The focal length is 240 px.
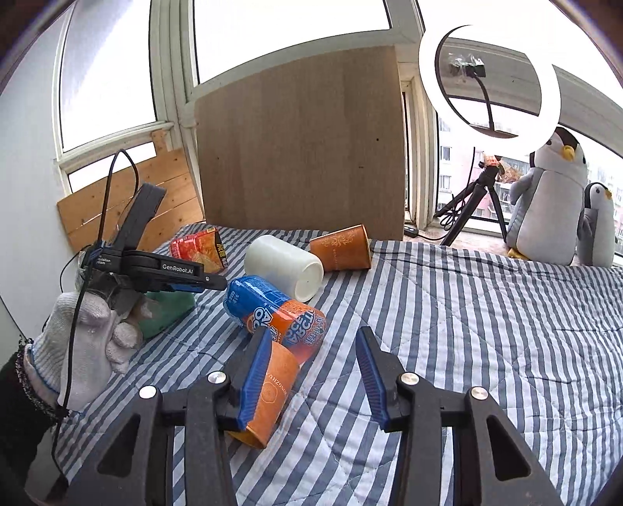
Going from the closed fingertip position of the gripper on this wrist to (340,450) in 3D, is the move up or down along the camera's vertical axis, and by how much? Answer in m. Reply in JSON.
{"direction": "down", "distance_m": 0.113}

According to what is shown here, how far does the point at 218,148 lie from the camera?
0.543 metres

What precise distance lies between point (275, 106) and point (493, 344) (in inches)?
22.66

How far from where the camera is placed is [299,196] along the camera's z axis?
1.644 ft

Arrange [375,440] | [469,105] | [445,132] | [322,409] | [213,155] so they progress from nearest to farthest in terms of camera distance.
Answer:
[375,440]
[322,409]
[469,105]
[445,132]
[213,155]

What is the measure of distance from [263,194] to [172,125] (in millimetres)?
460

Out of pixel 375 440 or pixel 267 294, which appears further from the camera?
pixel 267 294

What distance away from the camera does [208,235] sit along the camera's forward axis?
15.54 inches

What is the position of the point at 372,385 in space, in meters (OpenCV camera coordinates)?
(0.023, 0.044, 0.083)

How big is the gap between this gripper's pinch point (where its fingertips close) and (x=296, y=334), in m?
0.098

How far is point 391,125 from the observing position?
1.177ft

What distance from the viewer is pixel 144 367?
0.245 metres

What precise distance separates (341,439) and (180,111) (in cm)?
90.4

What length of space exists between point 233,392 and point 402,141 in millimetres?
443

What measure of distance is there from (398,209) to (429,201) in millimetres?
117

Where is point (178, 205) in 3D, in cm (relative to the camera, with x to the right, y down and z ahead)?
(-43.1, -20.7, 66.6)

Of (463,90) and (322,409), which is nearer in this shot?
(322,409)

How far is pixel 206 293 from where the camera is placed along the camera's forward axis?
1.222 ft

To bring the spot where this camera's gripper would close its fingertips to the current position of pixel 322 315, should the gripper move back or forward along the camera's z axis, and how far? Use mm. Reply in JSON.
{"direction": "forward", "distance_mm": 121}

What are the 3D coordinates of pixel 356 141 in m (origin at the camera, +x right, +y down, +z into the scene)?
(0.083, -0.242, 0.401)

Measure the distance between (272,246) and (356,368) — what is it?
7.57 inches

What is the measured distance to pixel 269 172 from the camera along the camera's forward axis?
508 mm

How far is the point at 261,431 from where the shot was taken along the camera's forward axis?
141 mm

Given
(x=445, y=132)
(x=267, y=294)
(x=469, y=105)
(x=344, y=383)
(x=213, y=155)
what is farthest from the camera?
(x=213, y=155)

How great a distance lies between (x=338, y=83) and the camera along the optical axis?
1.176ft

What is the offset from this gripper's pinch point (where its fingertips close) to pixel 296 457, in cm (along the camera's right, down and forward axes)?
(-1.4, 12.0, 2.6)

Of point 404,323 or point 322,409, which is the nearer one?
point 322,409
